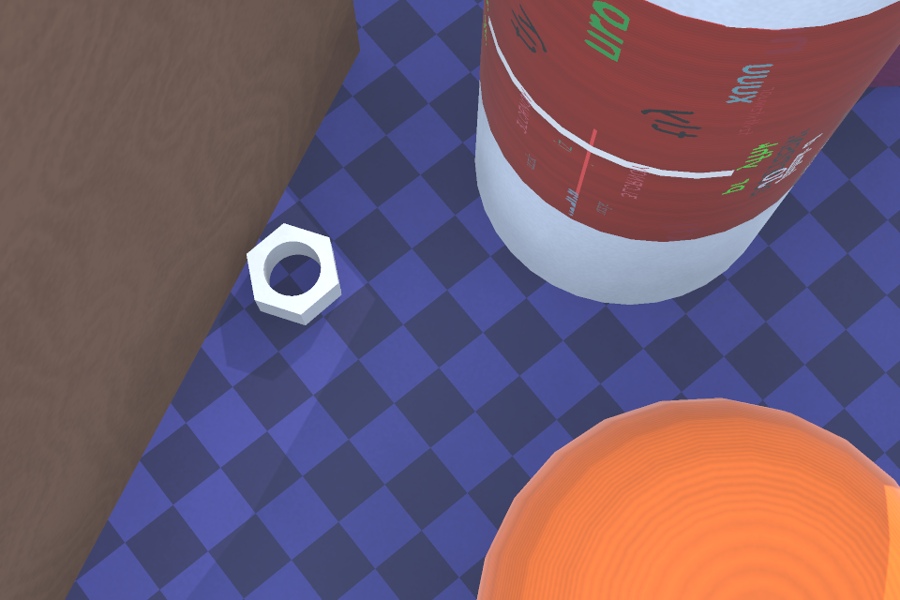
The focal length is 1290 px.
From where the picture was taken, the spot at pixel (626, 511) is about 0.18 m away.
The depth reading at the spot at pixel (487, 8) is 0.19 m.
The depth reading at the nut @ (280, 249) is 0.25 m.
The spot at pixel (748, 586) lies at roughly 0.17 m from the camera.
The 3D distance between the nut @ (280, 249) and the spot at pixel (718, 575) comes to 0.11 m.
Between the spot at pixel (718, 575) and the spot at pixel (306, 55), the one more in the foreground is the spot at pixel (718, 575).
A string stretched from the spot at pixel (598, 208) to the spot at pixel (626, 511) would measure 0.05 m.
